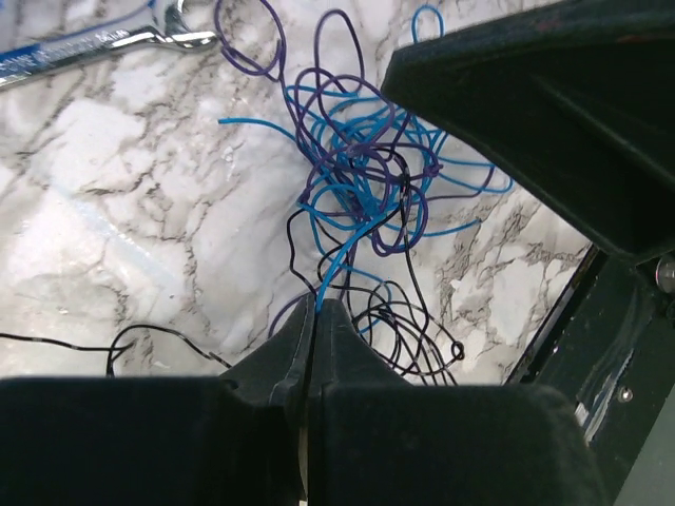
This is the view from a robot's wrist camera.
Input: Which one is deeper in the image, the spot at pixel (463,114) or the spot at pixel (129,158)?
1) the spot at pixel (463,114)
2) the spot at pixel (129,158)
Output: 2
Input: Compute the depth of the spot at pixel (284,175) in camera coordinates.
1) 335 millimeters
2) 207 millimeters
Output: 2
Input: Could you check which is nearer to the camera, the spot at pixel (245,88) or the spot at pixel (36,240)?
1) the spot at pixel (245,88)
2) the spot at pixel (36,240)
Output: 2
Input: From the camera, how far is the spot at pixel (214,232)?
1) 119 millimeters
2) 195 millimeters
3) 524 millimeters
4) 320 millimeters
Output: 2
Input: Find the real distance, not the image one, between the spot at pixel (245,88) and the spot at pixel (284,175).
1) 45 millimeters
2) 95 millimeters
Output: 1
